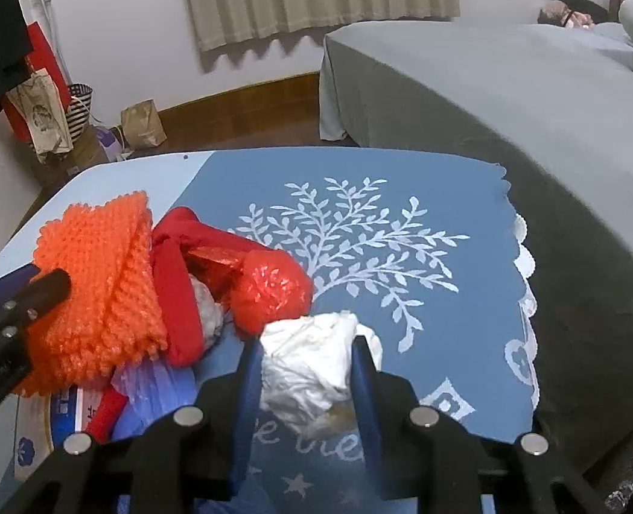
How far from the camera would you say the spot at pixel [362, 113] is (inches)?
approximately 49.2 inches
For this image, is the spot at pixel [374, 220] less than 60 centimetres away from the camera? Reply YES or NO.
YES
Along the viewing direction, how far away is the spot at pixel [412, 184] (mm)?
approximately 328 millimetres
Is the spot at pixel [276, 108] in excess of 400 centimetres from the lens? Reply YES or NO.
NO
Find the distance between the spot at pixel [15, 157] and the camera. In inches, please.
approximately 46.7 inches
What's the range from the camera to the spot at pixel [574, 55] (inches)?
approximately 37.0 inches
